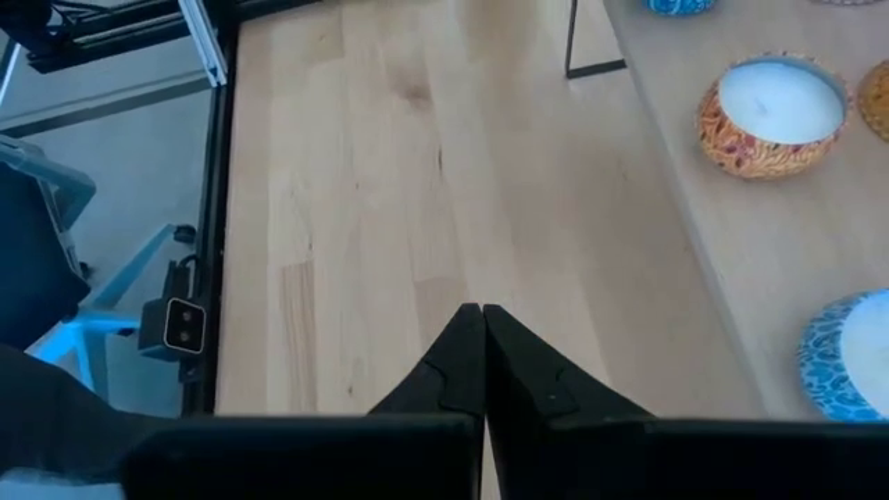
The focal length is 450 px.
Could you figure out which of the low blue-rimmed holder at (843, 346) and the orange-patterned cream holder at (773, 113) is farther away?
orange-patterned cream holder

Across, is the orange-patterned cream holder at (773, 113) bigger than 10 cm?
No

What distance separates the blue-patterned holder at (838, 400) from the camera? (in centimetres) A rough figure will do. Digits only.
17

